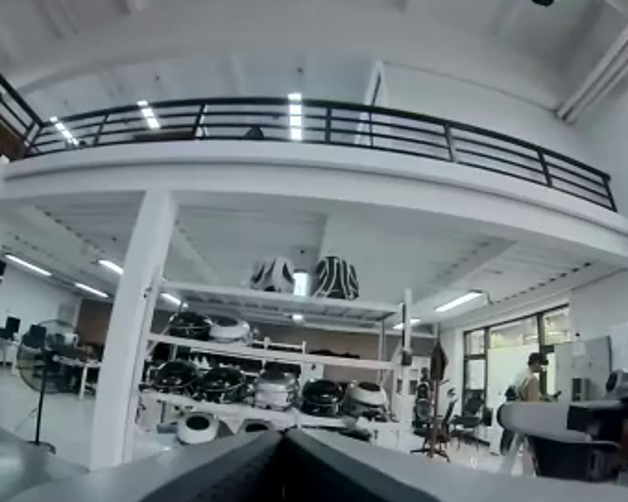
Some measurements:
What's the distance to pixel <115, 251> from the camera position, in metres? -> 4.112
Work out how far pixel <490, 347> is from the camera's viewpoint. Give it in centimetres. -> 523.3
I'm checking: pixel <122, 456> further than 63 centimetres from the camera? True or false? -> true
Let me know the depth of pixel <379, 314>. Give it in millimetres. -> 2177
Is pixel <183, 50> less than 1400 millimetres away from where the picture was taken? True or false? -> false
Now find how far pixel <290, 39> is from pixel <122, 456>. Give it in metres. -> 4.890
